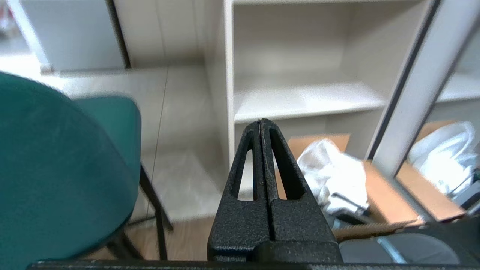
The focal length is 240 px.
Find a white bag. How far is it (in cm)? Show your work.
Location: (442, 156)
Edges: (433, 132), (467, 187)
Span in the image = √((467 - 433)² + (187 - 132)²) = 65 px
Actual span ≈ 23.1 cm
Distance = focal length × actual span / span in the image = 240 × 23.1 / 65 = 85.3 cm
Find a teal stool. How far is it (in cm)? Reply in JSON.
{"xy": [72, 171], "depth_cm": 24.6}
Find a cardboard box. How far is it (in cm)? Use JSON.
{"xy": [395, 216], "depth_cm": 77.4}
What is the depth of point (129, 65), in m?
2.351
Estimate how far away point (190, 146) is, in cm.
138.9
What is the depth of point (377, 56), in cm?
88.9
